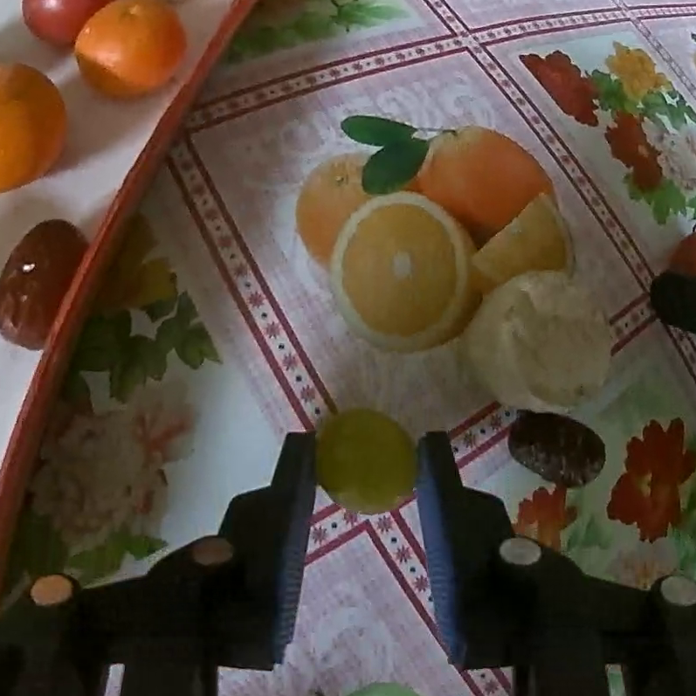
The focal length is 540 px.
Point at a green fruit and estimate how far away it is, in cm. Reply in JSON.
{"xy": [365, 458], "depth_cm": 11.0}
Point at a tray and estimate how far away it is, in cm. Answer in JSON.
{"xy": [93, 275], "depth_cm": 10.1}
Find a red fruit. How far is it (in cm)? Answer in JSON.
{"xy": [68, 0], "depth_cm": 12.5}
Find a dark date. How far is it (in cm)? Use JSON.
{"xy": [37, 284], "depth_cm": 10.3}
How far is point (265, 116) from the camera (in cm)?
15.8
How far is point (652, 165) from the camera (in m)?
0.19
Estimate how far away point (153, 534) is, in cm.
11.2
